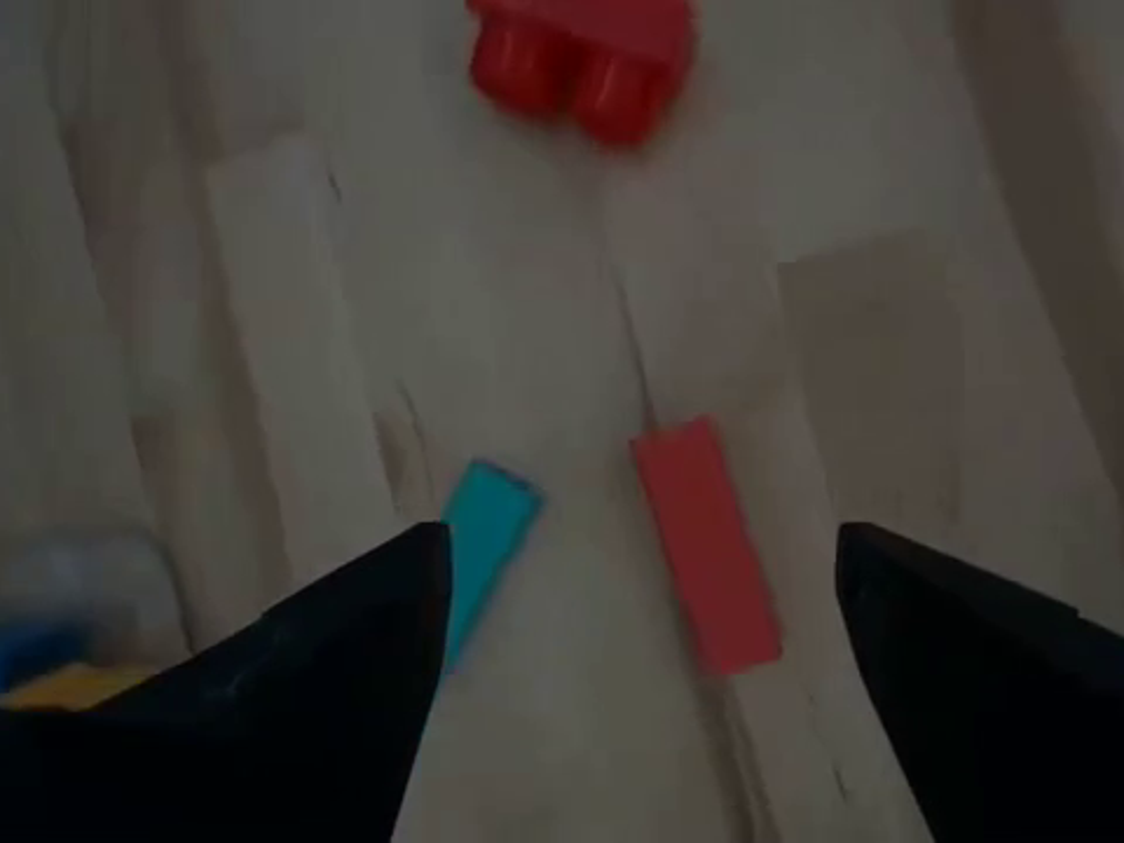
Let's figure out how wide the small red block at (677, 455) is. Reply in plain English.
Approximately 2.4 cm.

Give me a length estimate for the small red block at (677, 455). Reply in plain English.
7.4 cm.

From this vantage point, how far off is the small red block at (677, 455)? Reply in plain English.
Close to 23.0 cm.

